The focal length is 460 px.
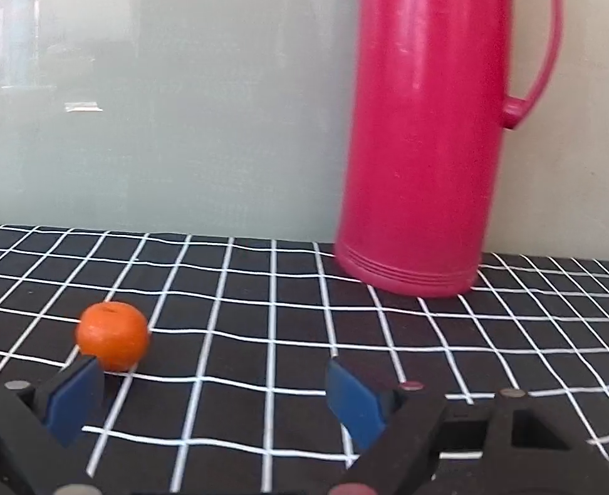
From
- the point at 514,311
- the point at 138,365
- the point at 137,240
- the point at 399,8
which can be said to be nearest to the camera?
the point at 138,365

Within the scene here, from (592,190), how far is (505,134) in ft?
0.48

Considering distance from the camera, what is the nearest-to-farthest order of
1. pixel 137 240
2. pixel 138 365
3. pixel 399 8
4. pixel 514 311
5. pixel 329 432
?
pixel 329 432 < pixel 138 365 < pixel 399 8 < pixel 514 311 < pixel 137 240

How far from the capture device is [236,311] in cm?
31.4

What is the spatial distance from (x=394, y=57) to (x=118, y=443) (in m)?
0.31

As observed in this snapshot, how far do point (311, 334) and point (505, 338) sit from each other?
0.15 meters

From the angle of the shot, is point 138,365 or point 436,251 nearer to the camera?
point 138,365

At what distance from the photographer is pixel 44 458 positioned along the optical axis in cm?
5.8

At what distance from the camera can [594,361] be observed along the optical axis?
29.5 cm

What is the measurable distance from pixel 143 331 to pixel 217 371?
47 millimetres

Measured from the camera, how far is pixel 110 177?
0.44 meters

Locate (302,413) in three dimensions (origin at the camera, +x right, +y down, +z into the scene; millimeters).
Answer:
(1, 85, 230)

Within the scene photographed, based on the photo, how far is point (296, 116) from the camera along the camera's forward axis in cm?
43.2

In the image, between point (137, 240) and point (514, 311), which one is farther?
point (137, 240)

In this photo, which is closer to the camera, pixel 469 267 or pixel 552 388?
pixel 552 388

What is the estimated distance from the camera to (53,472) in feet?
0.18

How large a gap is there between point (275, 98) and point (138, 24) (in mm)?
150

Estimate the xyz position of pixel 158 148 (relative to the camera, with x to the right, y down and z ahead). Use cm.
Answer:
(-14.0, -9.8, 43.1)

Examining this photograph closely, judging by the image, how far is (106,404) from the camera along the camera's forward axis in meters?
0.21

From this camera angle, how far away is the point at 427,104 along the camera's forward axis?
1.068ft

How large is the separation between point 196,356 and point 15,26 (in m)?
0.39

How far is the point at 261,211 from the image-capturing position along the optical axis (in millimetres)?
461

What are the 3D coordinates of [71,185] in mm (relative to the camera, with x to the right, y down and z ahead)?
(-238, -65, 436)
